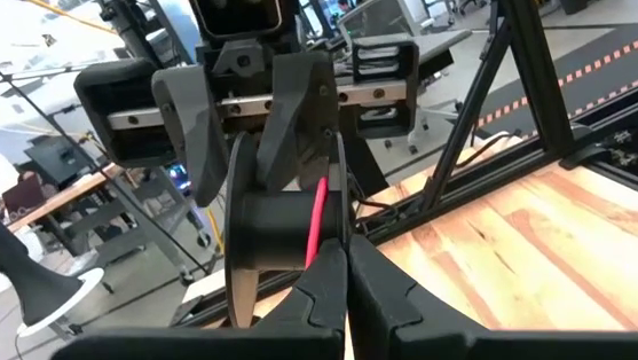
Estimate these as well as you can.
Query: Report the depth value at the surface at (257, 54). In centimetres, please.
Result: 20.5
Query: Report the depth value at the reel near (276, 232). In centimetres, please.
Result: 12.0
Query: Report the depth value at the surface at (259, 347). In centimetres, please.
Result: 3.3
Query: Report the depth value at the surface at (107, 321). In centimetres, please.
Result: 280.0
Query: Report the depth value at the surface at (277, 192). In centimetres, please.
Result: 13.1
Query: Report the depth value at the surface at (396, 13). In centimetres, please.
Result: 254.2
